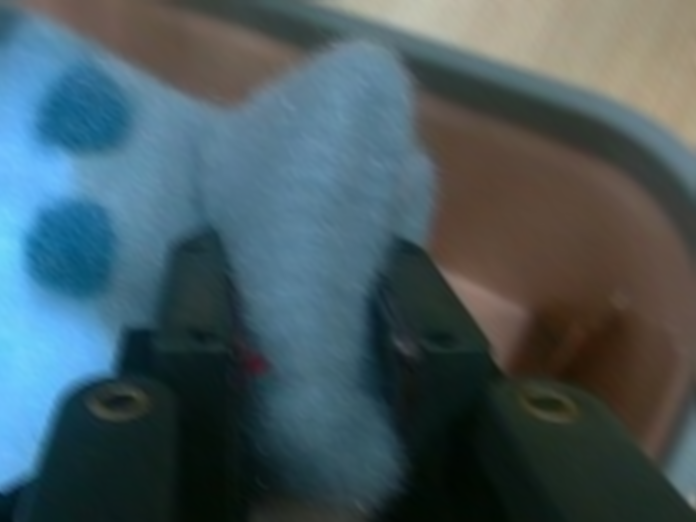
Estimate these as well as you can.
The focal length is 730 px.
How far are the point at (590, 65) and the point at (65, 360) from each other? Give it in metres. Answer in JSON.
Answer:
{"estimate_m": 0.194}
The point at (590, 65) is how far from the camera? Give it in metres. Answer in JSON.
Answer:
{"estimate_m": 0.236}
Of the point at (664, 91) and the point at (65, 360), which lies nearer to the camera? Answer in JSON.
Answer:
{"estimate": "point at (65, 360)"}
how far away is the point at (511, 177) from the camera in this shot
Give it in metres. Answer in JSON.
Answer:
{"estimate_m": 0.157}
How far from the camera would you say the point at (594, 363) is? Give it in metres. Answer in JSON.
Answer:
{"estimate_m": 0.174}
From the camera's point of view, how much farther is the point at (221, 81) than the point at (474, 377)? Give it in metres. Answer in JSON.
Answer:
{"estimate_m": 0.108}
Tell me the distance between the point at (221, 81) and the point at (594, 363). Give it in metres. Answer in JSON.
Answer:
{"estimate_m": 0.111}
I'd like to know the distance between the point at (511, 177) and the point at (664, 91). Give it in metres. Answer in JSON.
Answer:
{"estimate_m": 0.098}
